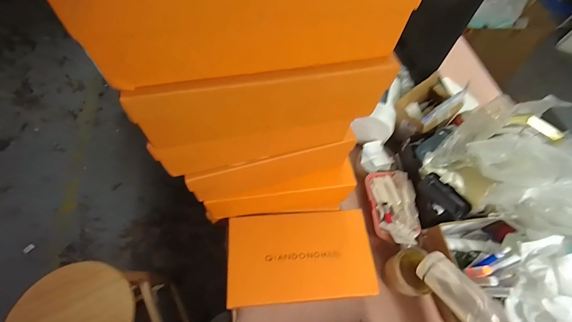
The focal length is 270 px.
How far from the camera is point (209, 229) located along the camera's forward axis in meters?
1.26

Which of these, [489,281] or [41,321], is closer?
[489,281]

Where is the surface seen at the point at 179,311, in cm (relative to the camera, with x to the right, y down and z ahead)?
(-42.6, 60.1, 109.5)

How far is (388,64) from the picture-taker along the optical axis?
1.003 feet

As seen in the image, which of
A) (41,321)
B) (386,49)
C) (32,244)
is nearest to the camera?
(386,49)

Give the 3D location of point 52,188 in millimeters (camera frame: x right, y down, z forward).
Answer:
(-1103, 131, 1292)

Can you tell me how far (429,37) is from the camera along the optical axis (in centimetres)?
68.7

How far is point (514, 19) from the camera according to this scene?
5.178ft

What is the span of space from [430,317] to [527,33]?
1727 mm

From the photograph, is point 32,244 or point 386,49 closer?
point 386,49

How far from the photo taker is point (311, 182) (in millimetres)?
538

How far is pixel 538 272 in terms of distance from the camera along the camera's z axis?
19.05 inches

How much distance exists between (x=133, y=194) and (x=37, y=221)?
388mm

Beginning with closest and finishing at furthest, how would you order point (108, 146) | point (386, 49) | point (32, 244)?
point (386, 49) → point (32, 244) → point (108, 146)

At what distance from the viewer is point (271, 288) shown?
1.711ft

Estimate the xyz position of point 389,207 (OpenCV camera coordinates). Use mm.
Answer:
(243, 109, 642)

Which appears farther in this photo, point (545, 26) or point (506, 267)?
point (545, 26)

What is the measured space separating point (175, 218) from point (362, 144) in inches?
39.11

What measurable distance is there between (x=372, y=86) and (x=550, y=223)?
50.2 centimetres

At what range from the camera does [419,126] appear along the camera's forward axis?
66.5 cm

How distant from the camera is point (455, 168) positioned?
2.058 ft

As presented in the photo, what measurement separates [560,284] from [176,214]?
1.31m

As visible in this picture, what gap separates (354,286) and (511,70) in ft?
5.35
